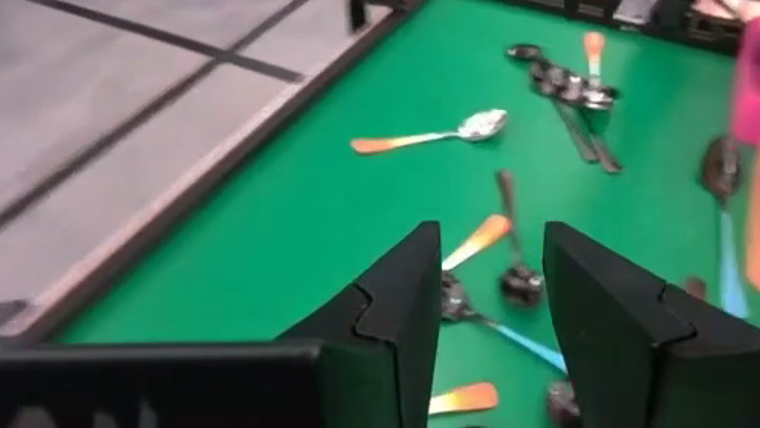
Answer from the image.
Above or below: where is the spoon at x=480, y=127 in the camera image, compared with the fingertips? above
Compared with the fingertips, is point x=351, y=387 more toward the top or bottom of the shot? bottom
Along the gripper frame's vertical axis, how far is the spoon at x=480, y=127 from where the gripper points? down 0.101 metres
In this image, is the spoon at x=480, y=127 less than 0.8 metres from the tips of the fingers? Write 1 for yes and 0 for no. 1
